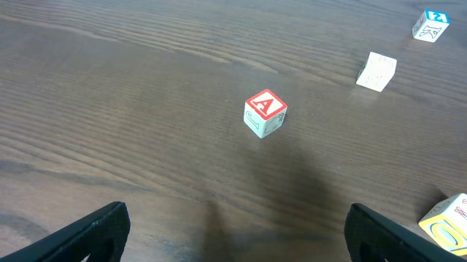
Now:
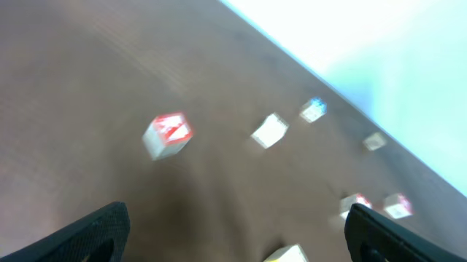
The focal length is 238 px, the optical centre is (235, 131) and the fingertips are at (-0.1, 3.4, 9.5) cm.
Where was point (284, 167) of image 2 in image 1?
[411, 106]
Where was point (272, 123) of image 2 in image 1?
[376, 62]
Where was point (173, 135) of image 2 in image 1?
[270, 108]
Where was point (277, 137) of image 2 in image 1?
[389, 74]
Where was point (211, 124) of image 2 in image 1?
[306, 86]
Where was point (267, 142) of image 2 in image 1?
[378, 84]
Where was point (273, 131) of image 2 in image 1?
[382, 69]
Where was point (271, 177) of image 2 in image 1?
[398, 121]
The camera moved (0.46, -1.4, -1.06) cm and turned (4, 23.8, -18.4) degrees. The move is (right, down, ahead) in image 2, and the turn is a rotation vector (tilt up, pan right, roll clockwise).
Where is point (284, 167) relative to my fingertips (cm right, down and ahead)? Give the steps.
Same point in image 1: (411, 106)
Lens distortion: small
With the camera's turn undone = (411, 106) rotated by (-4, -23.8, 18.4) degrees = (287, 158)
Parallax in y = 158 - 167 = -9 px, too small to triangulate
Depth by eye ≈ 34.3 cm
Right of the camera = (x - centre x) * depth / focal length = (284 - 235) * 34.3 / 238 = 7.1 cm
Down from the camera = (y - centre y) * depth / focal length = (167 - 131) * 34.3 / 238 = 5.2 cm
From the fingertips = (right, down, depth) - fingertips = (7.1, 5.2, 34.3) - (-0.1, 3.4, 9.5) = (7.2, 1.8, 24.8) cm
Between the fingers? no
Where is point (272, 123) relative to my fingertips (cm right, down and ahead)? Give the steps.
Same point in image 1: (376, 62)
Lens distortion: small
With the camera's turn undone = (376, 62) rotated by (-4, -23.8, 18.4) degrees = (273, 114)
Parallax in y = 114 - 123 = -9 px, too small to triangulate
Depth by eye ≈ 33.2 cm
Right of the camera = (x - centre x) * depth / focal length = (272 - 235) * 33.2 / 238 = 5.2 cm
Down from the camera = (y - centre y) * depth / focal length = (123 - 131) * 33.2 / 238 = -1.1 cm
From the fingertips = (right, down, depth) - fingertips = (5.2, -1.1, 33.2) - (-0.1, 3.4, 9.5) = (5.3, -4.5, 23.7) cm
Between the fingers? no
